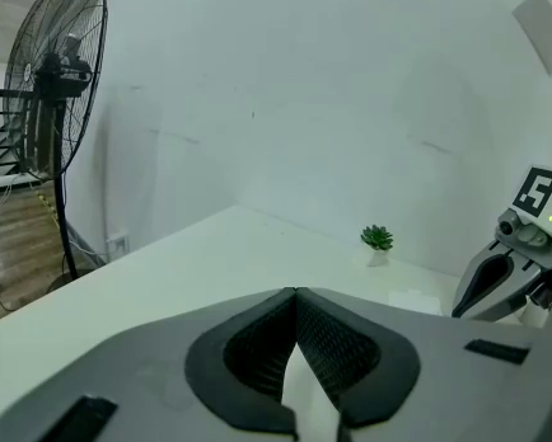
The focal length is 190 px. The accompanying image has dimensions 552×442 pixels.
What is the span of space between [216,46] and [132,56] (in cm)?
45.0

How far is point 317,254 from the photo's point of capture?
387mm

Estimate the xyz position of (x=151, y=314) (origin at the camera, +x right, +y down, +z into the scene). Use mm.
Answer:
(-128, 99, 177)

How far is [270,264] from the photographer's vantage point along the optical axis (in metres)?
0.319

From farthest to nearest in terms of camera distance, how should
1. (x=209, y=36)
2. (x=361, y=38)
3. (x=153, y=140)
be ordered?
(x=153, y=140) > (x=209, y=36) > (x=361, y=38)

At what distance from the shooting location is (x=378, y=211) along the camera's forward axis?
431mm

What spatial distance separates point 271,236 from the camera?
0.414 metres

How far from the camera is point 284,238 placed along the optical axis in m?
0.421

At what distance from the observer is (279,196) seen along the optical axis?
495 millimetres

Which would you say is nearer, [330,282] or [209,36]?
[330,282]

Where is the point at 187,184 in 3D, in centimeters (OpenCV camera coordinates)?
(-28.1, -11.0, 57.6)

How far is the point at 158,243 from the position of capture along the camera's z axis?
28.3 cm

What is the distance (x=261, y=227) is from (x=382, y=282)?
0.278 meters

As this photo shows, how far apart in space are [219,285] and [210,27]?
71.1 centimetres

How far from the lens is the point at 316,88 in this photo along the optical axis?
1.285ft

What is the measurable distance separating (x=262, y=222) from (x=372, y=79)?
1.441 feet

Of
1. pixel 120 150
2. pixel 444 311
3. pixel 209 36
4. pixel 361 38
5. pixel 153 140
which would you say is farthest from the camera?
pixel 120 150

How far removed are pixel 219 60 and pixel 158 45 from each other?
32.4 cm

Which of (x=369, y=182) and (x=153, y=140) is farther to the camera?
(x=153, y=140)

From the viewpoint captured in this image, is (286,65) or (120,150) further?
(120,150)

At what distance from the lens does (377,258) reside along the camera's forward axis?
0.376 meters

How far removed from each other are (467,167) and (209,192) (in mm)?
707

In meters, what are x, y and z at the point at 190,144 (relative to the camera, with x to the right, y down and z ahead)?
(-0.266, -0.229, 0.535)
